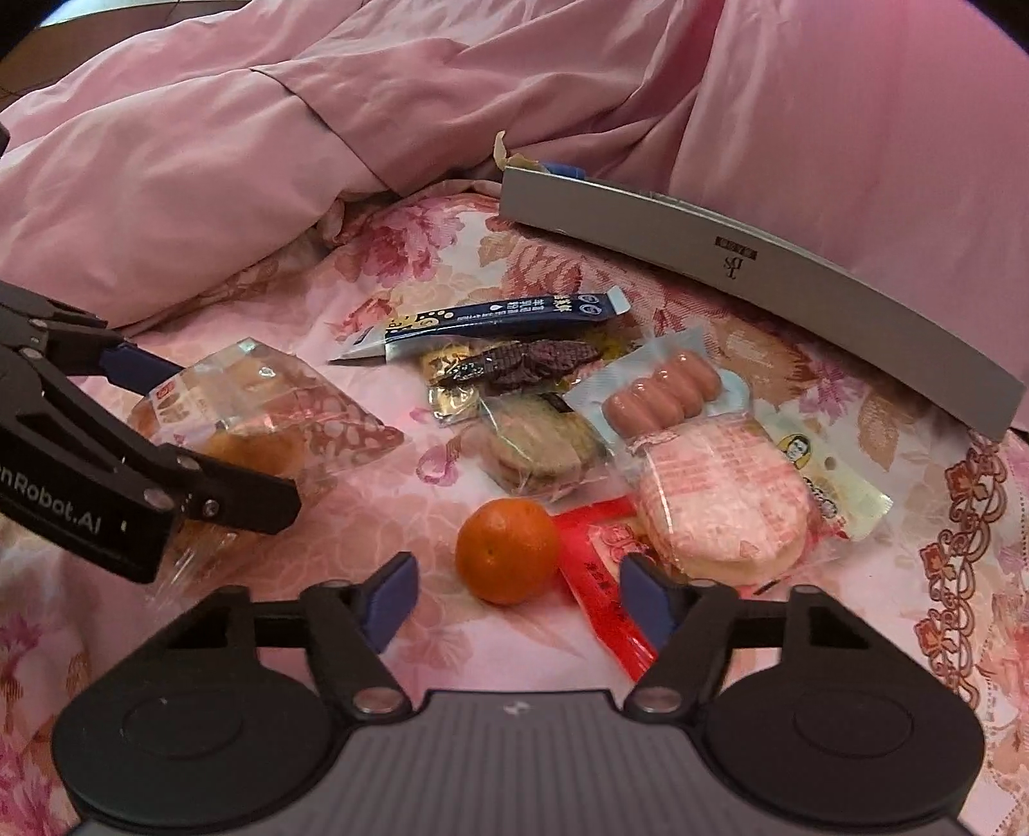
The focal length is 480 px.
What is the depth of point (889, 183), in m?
0.318
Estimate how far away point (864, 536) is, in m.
0.189
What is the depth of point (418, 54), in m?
0.313
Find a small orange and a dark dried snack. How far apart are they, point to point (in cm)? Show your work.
Small orange: pixel (509, 544), depth ≈ 15.0 cm
Dark dried snack: pixel (509, 367), depth ≈ 23.3 cm
Gap across the image ≈ 7.0 cm
Depth gap = 23.3 - 15.0 = 8.3 cm
Straight-line distance = sqrt(gap across the image^2 + depth gap^2) = sqrt(7.0^2 + 8.3^2) = 10.9 cm
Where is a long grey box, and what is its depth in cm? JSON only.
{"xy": [669, 233], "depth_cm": 23.2}
